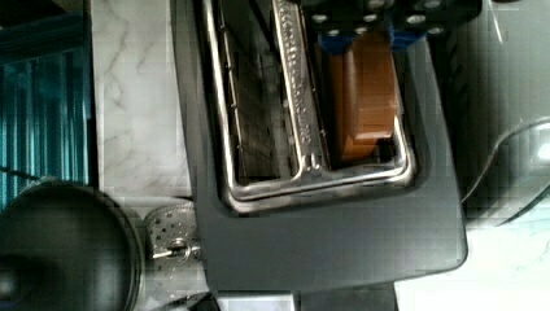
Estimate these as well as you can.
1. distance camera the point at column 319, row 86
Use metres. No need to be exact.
About 0.22 metres.
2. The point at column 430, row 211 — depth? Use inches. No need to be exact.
Around 7 inches.
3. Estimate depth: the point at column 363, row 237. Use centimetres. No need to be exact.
The camera is 19 centimetres from the point at column 363, row 237.
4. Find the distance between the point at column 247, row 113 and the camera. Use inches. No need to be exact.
It's 11 inches away.
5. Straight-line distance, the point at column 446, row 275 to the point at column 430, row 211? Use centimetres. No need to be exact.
Somewhere around 19 centimetres.
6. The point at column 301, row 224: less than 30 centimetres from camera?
Yes
